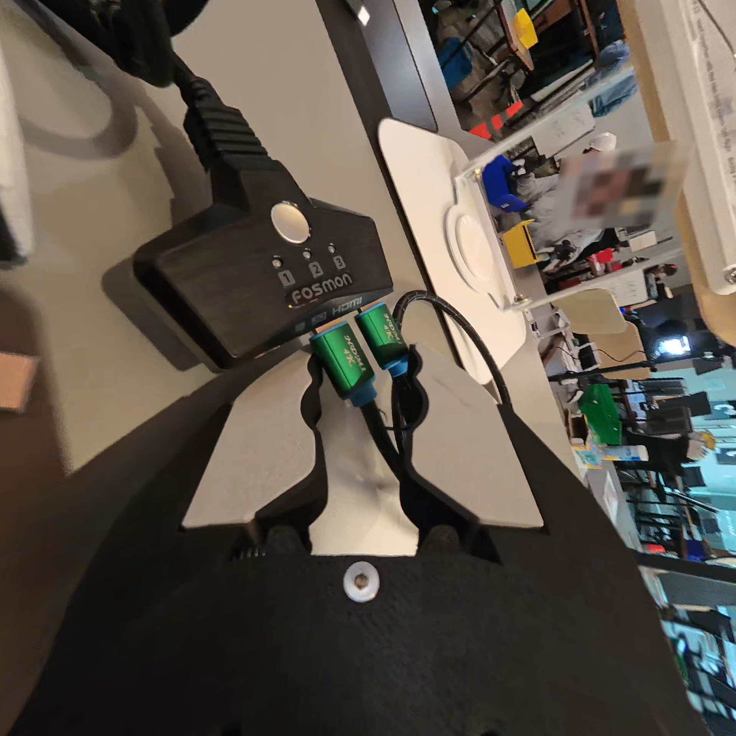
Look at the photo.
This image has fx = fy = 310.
Guess how far the plugs at pixel (344,368) is from the lens. (Unit: cm) Leave out the unit.
11.5

what is distance of point (260,40) to the camera
(Unit: cm) Leave out the unit.
17.2

Is the shiny metal button at pixel (290,222) less than 20 cm out from the lens?
Yes.

For this image, determine the depth of the switch box at pixel (255,279). (Unit: cm) Leave out the unit.
9.4

Do you think point (330,245) or point (329,185) is closer to the camera?
point (330,245)

Estimate the true distance between the switch box at pixel (255,279) and the shiny metal button at pixel (290,222). (Unit: cm) Leave out the unit.
2.7

